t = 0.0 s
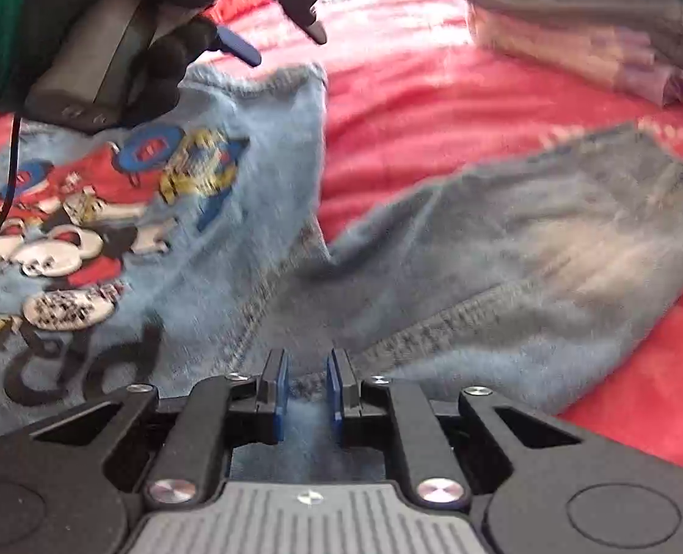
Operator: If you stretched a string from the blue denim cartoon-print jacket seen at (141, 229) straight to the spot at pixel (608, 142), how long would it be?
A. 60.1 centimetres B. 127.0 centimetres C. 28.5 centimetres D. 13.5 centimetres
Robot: C
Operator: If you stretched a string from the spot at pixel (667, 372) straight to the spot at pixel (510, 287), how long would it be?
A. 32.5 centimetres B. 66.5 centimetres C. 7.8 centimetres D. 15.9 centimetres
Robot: C
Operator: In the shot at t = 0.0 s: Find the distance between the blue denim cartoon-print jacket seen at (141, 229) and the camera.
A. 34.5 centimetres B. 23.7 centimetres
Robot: B
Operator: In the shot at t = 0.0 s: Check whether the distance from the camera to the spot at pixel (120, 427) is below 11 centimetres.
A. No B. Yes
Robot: B
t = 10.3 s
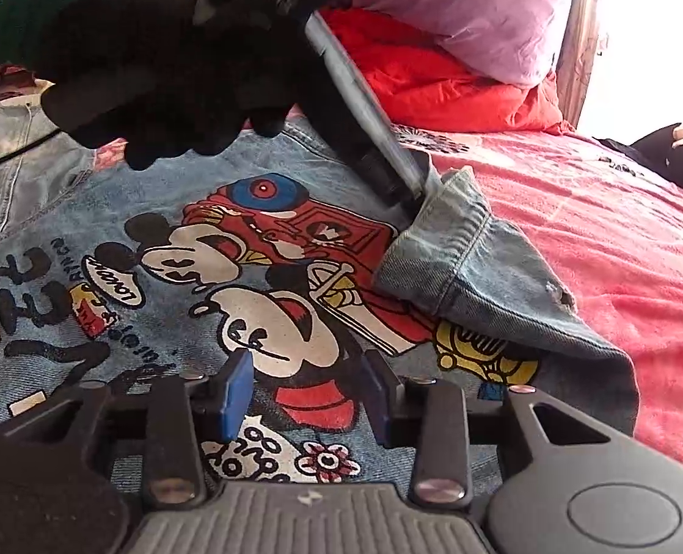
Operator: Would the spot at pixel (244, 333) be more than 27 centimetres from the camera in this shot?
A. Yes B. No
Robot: B
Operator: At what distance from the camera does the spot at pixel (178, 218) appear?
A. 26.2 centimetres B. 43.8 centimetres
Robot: A
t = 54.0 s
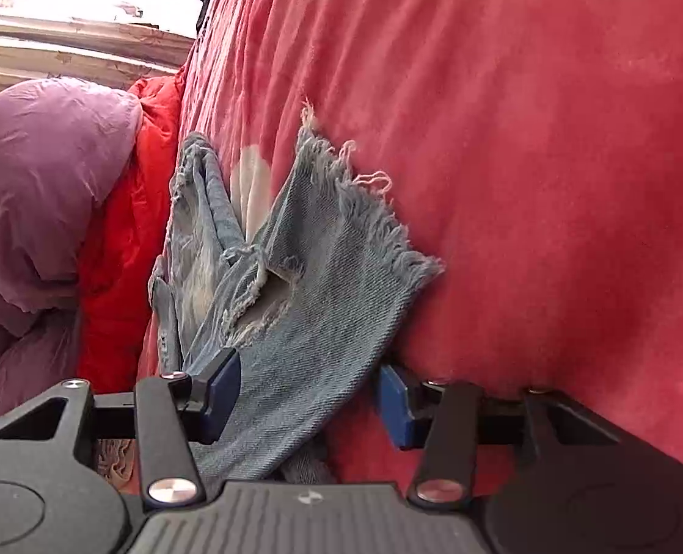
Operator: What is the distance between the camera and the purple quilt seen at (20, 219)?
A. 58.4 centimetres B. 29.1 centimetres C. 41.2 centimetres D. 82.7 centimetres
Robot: A
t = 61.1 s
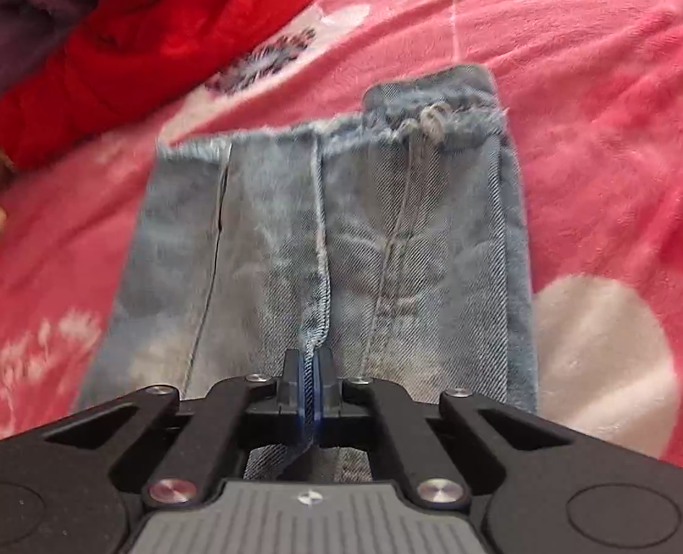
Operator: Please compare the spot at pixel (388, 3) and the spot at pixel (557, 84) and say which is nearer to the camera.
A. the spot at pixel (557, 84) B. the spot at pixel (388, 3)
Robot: A
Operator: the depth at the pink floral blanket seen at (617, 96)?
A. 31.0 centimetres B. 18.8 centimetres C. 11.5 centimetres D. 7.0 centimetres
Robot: B
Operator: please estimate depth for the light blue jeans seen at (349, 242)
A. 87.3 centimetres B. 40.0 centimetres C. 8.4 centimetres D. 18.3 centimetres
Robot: D
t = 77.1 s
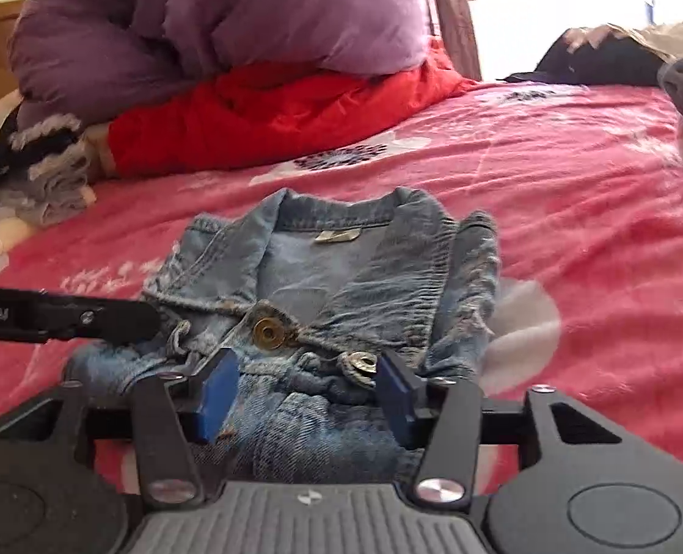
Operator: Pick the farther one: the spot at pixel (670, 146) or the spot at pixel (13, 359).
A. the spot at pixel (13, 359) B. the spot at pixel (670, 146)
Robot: B
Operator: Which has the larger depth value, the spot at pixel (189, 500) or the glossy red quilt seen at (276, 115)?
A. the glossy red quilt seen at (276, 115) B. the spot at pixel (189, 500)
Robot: A
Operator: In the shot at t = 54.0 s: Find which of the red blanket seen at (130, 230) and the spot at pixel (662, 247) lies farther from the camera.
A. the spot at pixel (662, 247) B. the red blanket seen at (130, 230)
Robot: B
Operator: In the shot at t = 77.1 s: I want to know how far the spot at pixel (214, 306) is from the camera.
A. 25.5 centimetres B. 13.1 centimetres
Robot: A
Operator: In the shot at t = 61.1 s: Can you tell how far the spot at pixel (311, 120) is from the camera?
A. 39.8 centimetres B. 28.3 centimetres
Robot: B
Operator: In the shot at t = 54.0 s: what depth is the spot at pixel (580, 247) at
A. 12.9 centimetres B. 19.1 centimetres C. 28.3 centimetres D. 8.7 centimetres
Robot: D
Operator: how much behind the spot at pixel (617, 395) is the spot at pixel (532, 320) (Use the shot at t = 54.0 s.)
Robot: 2.2 centimetres
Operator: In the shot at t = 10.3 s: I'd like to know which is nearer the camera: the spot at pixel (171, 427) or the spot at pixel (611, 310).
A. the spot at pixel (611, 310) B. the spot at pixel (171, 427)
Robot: B
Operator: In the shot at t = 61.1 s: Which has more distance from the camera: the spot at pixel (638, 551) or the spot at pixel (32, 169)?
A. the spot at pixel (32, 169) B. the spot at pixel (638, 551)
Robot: A
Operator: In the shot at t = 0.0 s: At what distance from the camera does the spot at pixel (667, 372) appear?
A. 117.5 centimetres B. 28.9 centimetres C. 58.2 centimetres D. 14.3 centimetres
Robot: D
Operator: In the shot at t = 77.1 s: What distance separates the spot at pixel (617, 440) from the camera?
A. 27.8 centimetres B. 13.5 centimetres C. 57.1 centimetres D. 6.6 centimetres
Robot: D
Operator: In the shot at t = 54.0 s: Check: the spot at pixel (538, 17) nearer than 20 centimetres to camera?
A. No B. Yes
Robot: B
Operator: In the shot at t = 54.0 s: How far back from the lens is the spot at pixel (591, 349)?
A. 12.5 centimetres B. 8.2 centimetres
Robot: B
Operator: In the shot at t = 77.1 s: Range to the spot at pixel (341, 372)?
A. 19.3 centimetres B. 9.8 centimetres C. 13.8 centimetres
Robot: A
